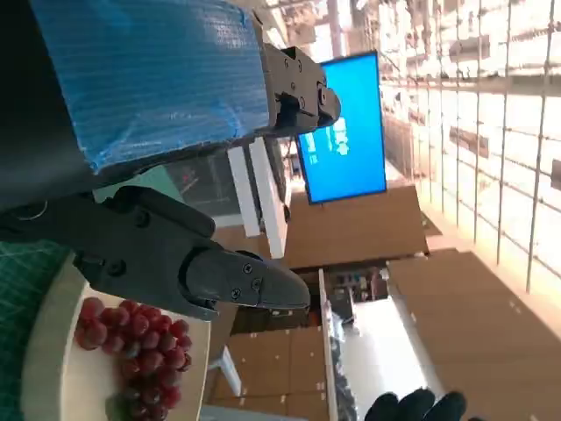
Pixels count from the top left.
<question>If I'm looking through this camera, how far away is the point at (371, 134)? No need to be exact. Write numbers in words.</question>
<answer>One thousand three hundred seventy-four millimetres</answer>
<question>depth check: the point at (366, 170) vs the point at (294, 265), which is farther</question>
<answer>The point at (294, 265)</answer>
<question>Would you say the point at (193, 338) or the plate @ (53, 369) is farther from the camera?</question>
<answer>The point at (193, 338)</answer>
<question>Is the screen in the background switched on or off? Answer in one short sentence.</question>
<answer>The screen is switched on.</answer>
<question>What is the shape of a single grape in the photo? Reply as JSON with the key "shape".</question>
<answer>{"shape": "round"}</answer>
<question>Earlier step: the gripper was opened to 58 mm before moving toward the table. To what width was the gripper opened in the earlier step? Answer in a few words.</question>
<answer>58 mm</answer>
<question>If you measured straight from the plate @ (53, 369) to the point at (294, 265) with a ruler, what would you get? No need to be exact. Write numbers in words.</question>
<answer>Three thousand nine hundred two millimetres</answer>
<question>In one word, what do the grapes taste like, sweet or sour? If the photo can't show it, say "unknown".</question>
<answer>Unknown</answer>
